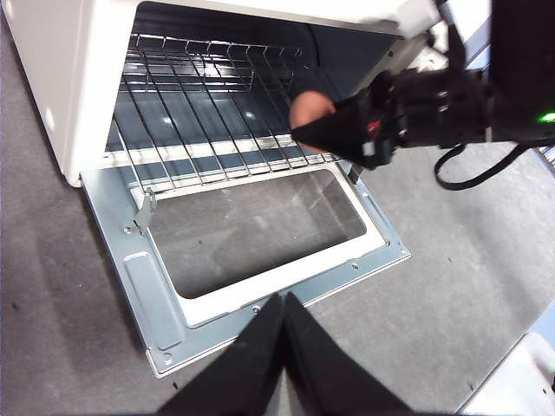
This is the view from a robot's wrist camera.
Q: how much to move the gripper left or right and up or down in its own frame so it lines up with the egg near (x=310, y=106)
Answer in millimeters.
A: 23 right, then 33 up
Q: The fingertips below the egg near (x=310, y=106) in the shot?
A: yes
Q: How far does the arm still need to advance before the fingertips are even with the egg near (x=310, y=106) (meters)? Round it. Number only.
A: 0.26
